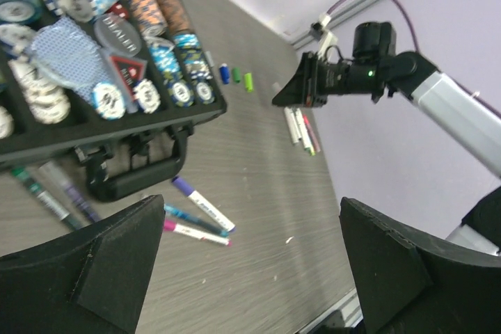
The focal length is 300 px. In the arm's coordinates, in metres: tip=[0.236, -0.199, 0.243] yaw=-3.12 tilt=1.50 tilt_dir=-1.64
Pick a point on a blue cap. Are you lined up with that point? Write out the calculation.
Blue cap: pixel (177, 181)
Where the gripper would land if lowered vertically: (59, 275)
Offset right in the image: about 0.097 m
Offset up in the image: about 0.138 m
Image right, in the arm's axes = (cos(yaw), sin(yaw)) = (cos(-3.12), sin(-3.12)) = (-1.000, -0.022)
Image up, in the arm's axes = (-sin(yaw), cos(yaw)) = (0.022, -1.000)
Move = offset right * image right + offset up * image up = 0.097 * (-1.000, -0.022) + 0.138 * (0.022, -1.000) = (-0.094, -0.140) m
Target = tip + move = (0.236, -0.199) + (-0.094, -0.140) = (0.142, -0.339) m
Distance to move = sqrt((-0.094)^2 + (-0.140)^2) = 0.169 m
Lined up (within 0.02 m)? 0.169 >= 0.02, so no
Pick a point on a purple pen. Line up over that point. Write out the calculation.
Purple pen: pixel (51, 168)
Where the gripper would land if lowered vertically: (59, 275)
Offset right in the image: about -0.042 m
Offset up in the image: about 0.089 m
Image right, in the arm's axes = (cos(yaw), sin(yaw)) = (cos(-3.12), sin(-3.12)) = (-1.000, -0.022)
Image up, in the arm's axes = (-sin(yaw), cos(yaw)) = (0.022, -1.000)
Move = offset right * image right + offset up * image up = -0.042 * (-1.000, -0.022) + 0.089 * (0.022, -1.000) = (0.044, -0.088) m
Target = tip + move = (0.236, -0.199) + (0.044, -0.088) = (0.280, -0.287) m
Distance to move = sqrt(0.044^2 + (-0.088)^2) = 0.098 m
Already lined up (within 0.02 m)? 0.098 >= 0.02, so no
